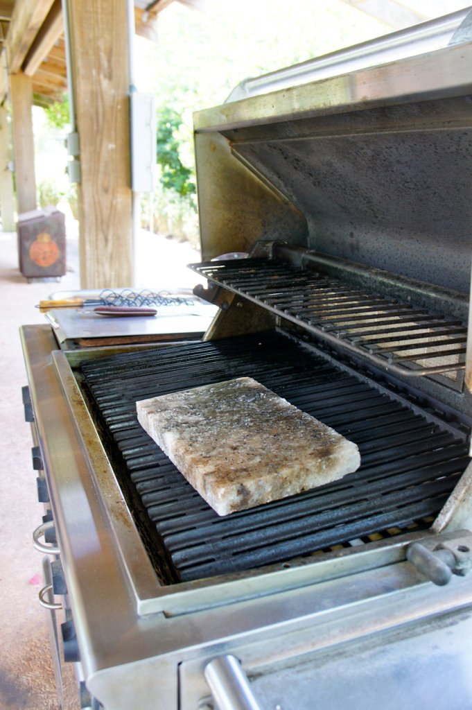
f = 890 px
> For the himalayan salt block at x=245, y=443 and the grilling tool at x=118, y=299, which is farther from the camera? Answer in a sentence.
That would be the grilling tool.
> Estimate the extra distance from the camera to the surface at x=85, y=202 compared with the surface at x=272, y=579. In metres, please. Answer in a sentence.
The surface at x=85, y=202 is farther by 1.42 meters.
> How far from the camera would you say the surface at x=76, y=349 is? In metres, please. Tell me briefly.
1.68 meters.
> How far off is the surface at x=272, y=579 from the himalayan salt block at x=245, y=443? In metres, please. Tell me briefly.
Straight line: 0.27 meters.
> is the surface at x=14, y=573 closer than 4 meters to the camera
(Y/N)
Y
